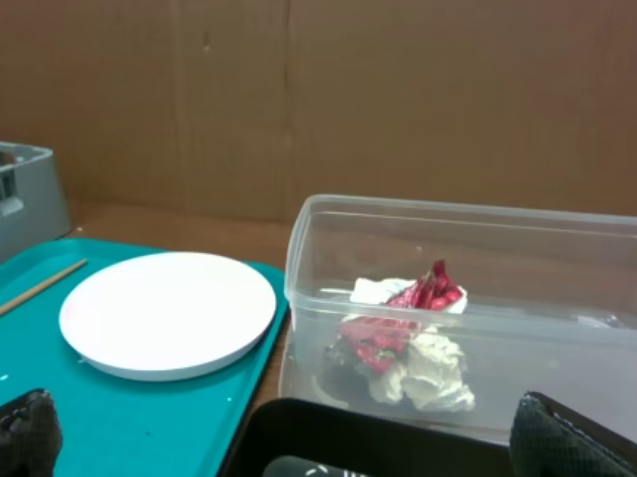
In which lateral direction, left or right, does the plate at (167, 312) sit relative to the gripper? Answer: left
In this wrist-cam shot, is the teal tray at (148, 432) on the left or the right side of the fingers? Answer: left
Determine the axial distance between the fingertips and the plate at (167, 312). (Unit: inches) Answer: 11.7 in
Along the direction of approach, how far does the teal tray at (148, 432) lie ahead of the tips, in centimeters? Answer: 16.3 cm
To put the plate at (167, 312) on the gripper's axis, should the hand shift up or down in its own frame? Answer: down
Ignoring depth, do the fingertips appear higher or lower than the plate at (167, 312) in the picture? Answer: lower
